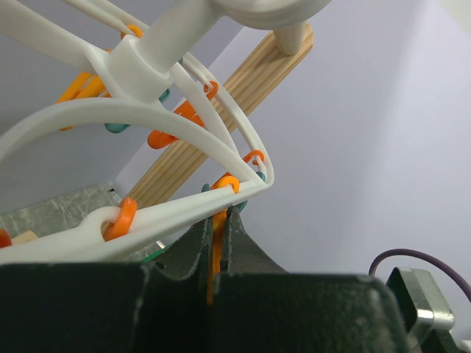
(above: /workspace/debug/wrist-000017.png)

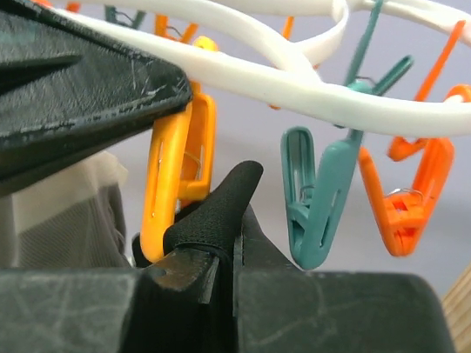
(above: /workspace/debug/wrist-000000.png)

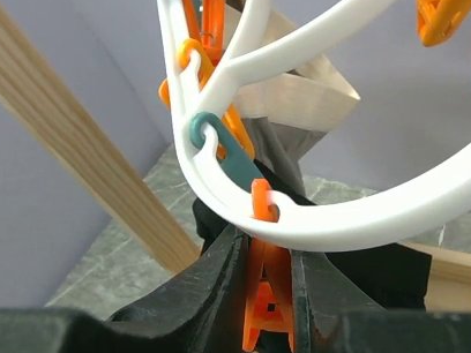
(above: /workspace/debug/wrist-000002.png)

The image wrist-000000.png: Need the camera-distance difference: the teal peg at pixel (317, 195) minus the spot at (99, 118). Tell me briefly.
By about 2.8 centimeters.

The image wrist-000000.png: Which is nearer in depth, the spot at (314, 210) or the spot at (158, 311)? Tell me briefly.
The closer one is the spot at (158, 311).

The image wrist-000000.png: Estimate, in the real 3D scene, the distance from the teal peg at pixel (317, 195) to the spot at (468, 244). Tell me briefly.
Straight line: 47.6 centimeters.

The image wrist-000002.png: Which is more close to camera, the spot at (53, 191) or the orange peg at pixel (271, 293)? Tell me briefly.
The nearer one is the orange peg at pixel (271, 293).

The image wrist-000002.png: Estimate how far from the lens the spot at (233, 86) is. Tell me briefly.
Maybe 15.9 centimeters.

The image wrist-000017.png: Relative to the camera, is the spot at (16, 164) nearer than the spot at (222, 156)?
no

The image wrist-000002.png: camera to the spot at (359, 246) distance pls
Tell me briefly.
It's 10.3 centimeters away.

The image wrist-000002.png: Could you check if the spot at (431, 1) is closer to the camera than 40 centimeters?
yes

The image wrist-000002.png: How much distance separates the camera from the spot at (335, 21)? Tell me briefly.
13.9 centimeters.

